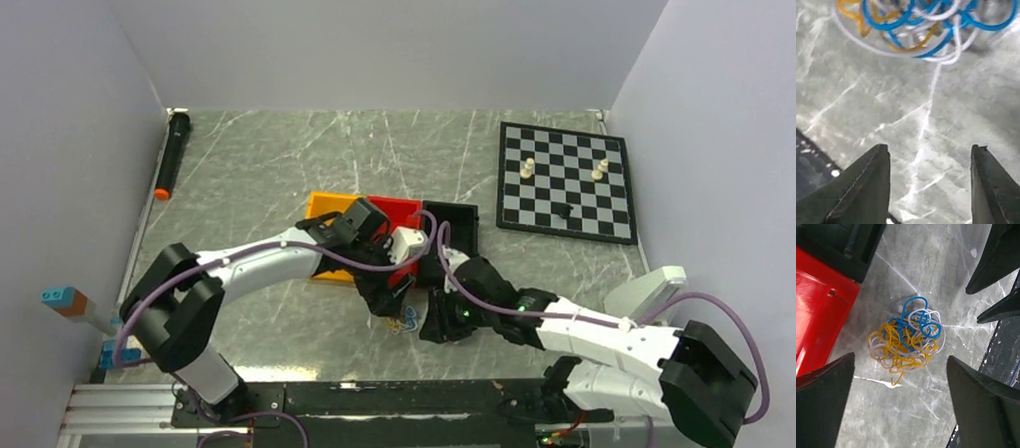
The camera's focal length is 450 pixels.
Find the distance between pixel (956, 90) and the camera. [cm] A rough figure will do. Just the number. 18
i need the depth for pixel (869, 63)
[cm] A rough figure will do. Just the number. 21
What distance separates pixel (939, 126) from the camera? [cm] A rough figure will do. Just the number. 19
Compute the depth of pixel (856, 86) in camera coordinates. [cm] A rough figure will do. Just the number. 22
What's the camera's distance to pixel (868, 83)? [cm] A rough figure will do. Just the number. 21
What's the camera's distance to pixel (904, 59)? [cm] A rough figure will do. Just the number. 19
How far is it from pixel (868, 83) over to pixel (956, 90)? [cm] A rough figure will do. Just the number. 5
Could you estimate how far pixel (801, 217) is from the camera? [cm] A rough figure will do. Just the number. 9
